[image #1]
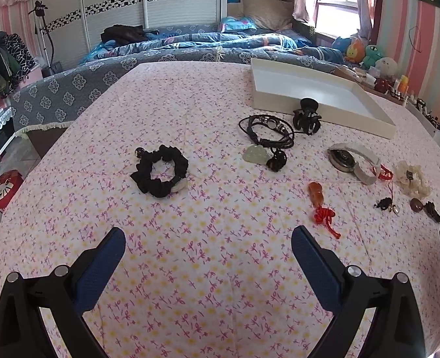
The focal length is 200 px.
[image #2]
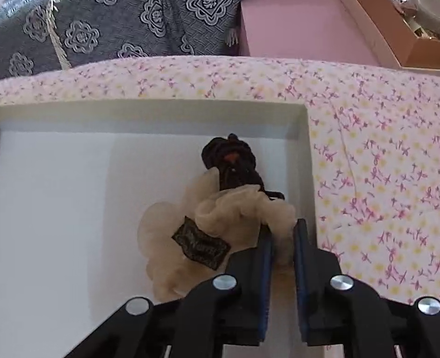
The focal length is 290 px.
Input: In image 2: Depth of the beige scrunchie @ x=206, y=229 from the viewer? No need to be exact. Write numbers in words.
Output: One hundred twenty-two millimetres
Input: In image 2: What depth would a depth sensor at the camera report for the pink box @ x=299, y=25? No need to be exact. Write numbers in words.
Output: Three hundred fifty-seven millimetres
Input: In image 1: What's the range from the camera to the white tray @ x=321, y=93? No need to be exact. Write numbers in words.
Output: Four hundred twelve millimetres
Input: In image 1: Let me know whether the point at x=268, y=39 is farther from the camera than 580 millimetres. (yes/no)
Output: Yes
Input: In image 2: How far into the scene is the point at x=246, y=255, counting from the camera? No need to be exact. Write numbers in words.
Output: Ninety-seven millimetres
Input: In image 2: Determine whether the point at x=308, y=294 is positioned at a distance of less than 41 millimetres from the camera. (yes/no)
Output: No
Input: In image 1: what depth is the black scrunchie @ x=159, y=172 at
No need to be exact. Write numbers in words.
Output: Two hundred twenty millimetres
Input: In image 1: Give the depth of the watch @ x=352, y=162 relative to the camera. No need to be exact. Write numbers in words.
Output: Two hundred forty millimetres
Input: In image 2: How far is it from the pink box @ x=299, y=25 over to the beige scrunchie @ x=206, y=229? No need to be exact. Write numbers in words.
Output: Three hundred fifty-six millimetres
